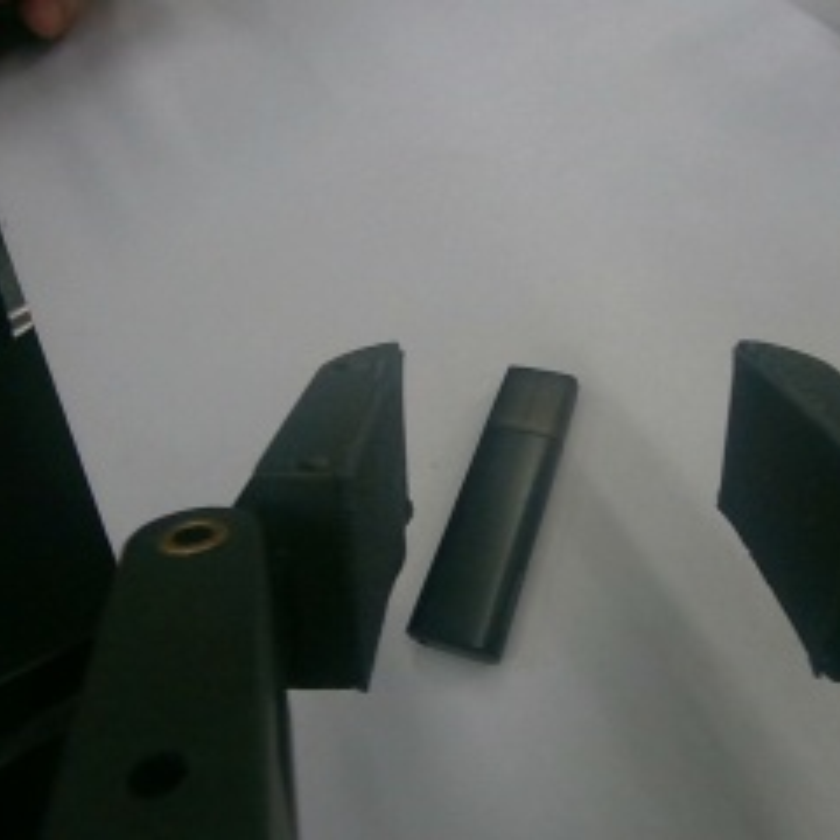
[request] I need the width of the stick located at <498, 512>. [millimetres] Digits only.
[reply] 16
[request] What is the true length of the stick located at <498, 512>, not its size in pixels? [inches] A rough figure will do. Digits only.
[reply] 2
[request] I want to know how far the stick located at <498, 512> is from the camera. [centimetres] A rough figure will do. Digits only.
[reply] 15
